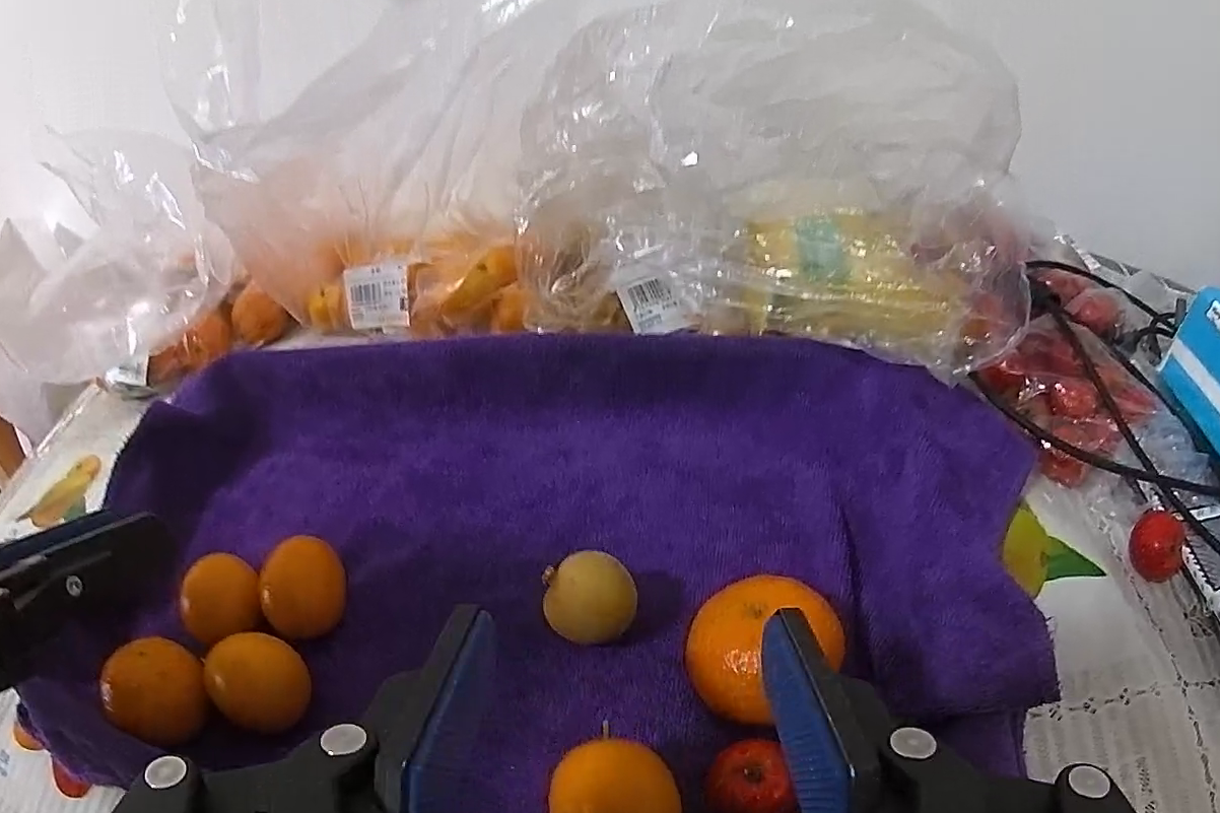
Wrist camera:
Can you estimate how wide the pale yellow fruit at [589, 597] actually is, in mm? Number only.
28
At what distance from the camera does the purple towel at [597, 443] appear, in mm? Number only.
255
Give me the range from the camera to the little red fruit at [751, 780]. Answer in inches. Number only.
5.3
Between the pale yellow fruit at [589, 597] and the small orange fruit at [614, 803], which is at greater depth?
pale yellow fruit
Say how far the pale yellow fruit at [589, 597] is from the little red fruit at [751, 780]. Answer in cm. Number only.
6.9
